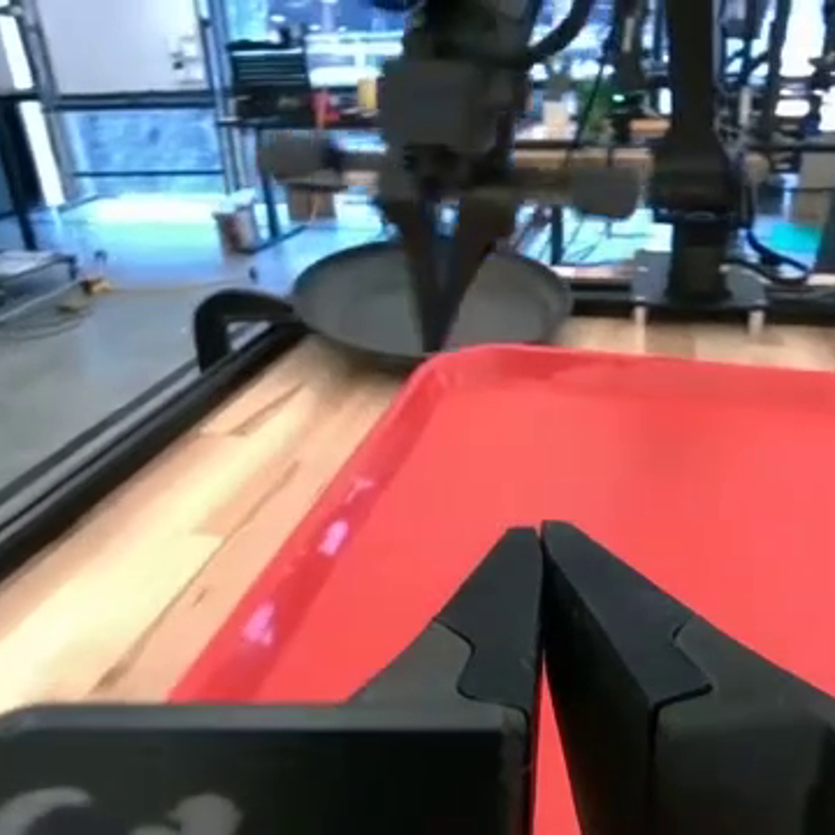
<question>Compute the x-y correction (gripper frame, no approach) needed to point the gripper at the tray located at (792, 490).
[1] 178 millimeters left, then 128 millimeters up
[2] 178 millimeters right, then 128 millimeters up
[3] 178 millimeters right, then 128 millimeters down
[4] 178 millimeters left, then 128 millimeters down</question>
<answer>3</answer>
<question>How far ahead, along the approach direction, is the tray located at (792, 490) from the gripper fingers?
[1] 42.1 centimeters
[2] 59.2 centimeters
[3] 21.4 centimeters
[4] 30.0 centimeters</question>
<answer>4</answer>
